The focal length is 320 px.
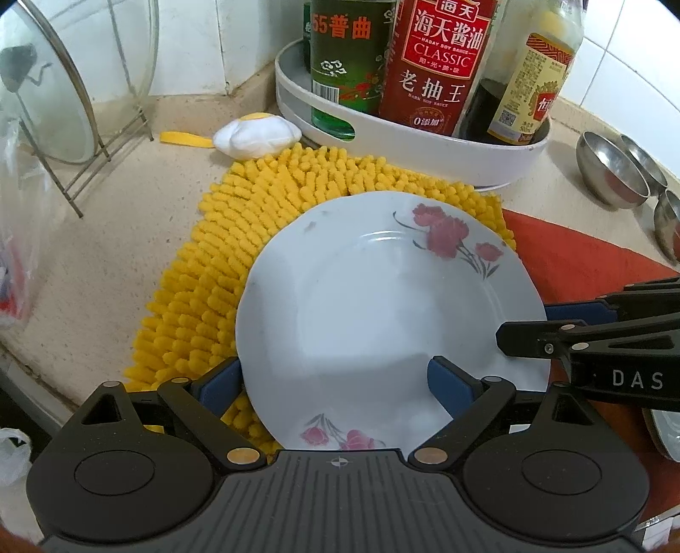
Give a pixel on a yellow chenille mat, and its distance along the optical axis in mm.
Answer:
(238,238), 195 mm

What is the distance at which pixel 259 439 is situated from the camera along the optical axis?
0.134 metres

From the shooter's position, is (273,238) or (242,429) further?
(273,238)

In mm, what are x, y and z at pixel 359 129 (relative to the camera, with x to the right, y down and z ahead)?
(14, -115, 210)

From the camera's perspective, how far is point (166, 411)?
0.261ft

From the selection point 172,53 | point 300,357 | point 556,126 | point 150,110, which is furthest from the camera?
point 556,126

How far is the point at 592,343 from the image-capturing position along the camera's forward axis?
0.287 ft

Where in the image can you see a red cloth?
[574, 260]

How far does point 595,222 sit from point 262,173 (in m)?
0.340

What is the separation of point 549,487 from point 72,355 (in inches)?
10.08

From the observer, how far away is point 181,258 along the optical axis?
0.183 m

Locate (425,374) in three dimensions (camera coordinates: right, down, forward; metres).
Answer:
(0.044, 0.045, 0.156)

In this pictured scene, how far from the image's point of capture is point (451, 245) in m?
0.192

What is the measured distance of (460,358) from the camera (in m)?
0.161

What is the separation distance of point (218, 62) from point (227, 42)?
2.1 cm

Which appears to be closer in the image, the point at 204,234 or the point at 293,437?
the point at 293,437

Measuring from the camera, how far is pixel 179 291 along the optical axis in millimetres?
171

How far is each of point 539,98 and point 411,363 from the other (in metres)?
0.217

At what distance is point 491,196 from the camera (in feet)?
0.708
